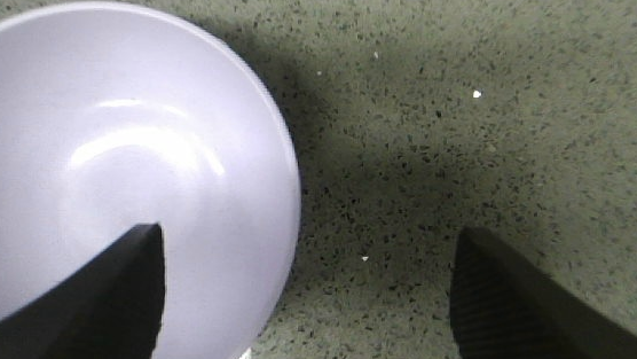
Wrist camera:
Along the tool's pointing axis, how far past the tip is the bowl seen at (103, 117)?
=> 0.113 meters in the pointing direction.
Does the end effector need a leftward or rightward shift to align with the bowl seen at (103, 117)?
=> Going by the photo, left.
